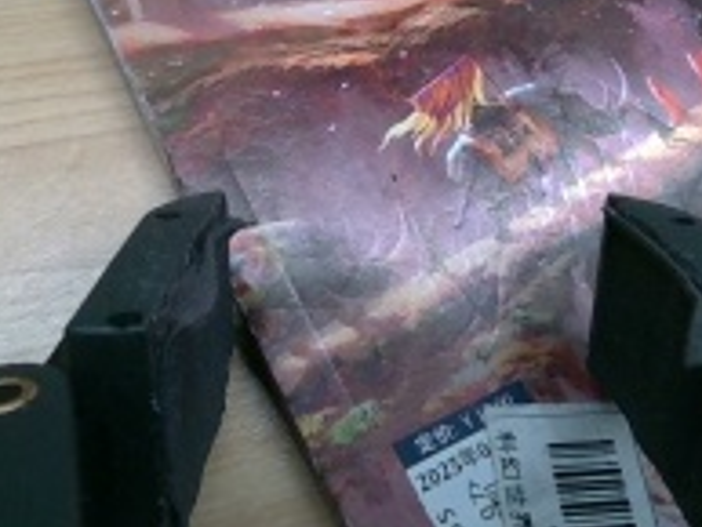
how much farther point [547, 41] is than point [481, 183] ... 2.1 centimetres.
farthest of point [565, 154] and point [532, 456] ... Point [565, 154].
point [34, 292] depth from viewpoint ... 11.4 centimetres.
